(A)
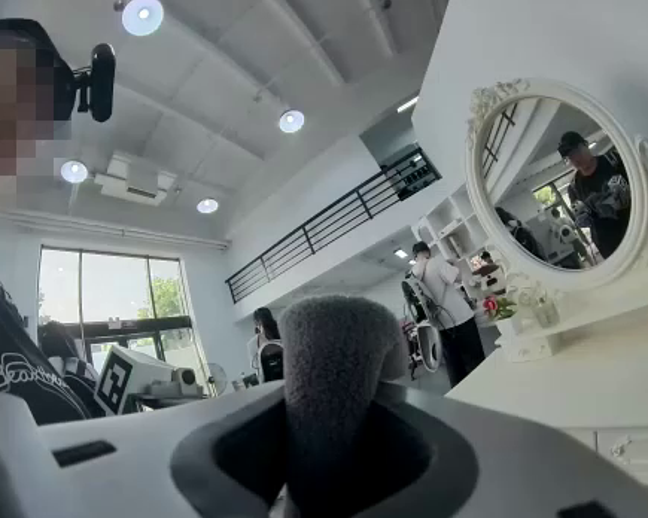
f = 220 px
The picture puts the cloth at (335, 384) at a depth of 0.07 m.
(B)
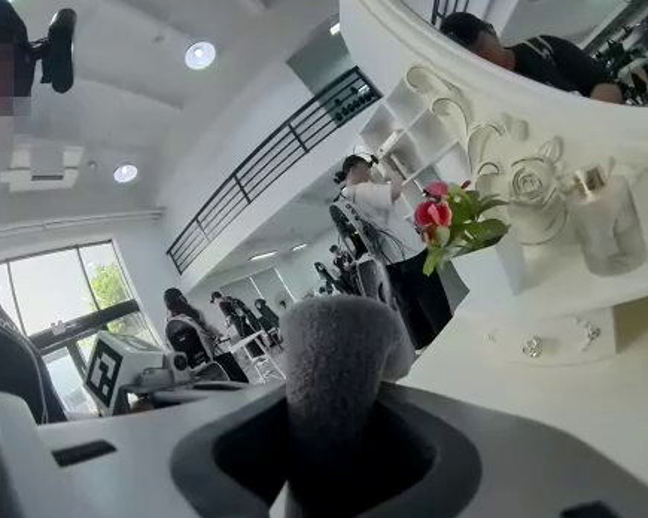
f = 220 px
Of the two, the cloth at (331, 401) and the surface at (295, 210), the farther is the surface at (295, 210).
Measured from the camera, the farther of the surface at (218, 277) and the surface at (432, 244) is the surface at (218, 277).
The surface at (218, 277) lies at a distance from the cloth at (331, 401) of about 5.93 m.
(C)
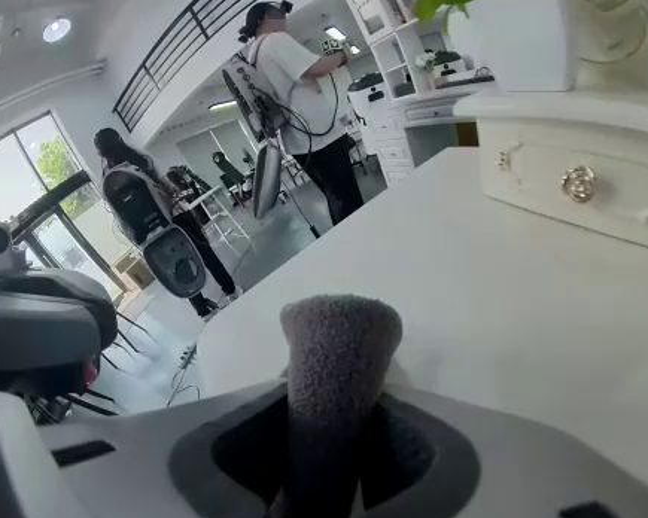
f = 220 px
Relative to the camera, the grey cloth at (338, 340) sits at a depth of 0.07 m.
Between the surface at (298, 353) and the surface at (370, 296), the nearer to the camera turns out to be the surface at (298, 353).
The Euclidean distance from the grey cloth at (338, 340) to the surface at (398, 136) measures 1.76 m.
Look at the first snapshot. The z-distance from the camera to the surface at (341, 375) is 0.07 m.
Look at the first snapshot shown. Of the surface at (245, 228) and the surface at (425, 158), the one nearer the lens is the surface at (425, 158).
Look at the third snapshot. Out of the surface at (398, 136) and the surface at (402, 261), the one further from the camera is the surface at (398, 136).
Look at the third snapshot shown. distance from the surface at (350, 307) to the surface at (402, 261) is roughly 0.11 m
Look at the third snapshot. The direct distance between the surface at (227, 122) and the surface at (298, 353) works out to 5.48 m.
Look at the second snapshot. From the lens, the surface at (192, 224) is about 4.80 m away.
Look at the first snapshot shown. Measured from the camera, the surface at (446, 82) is 1.63 m away.
